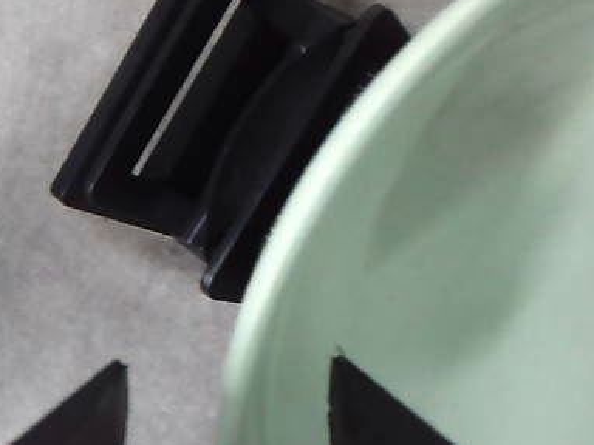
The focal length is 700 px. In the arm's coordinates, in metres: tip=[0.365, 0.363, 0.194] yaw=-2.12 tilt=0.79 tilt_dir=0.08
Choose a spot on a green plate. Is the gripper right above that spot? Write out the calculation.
Green plate: at (492, 234)
Going straight down, the gripper lands at: (443, 388)
Offset right in the image: about 0.037 m
Offset up in the image: about 0.033 m
Image right, in the arm's axes = (cos(yaw), sin(yaw)) = (cos(-2.12), sin(-2.12)) = (-0.522, -0.853)
Image up, in the arm's axes = (-sin(yaw), cos(yaw)) = (0.853, -0.522)
Move = offset right * image right + offset up * image up = 0.037 * (-0.522, -0.853) + 0.033 * (0.853, -0.522) = (0.009, -0.049) m
New position = tip + move = (0.365, 0.363) + (0.009, -0.049) = (0.374, 0.314) m
Length of the move = sqrt(0.009^2 + (-0.049)^2) = 0.050 m
Lined up (within 0.02 m)? 0.050 >= 0.02, so no
